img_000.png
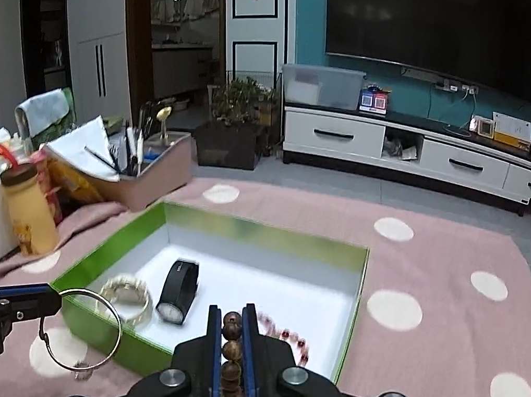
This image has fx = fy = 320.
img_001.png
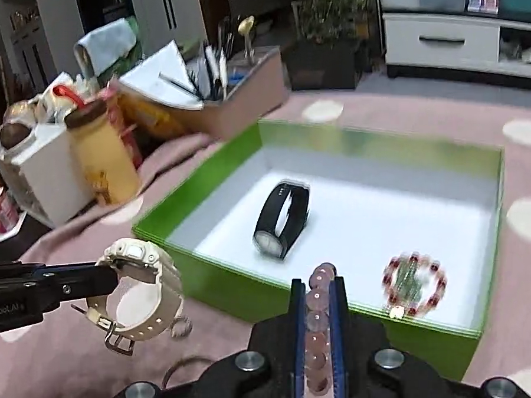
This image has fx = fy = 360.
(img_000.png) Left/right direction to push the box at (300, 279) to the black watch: left.
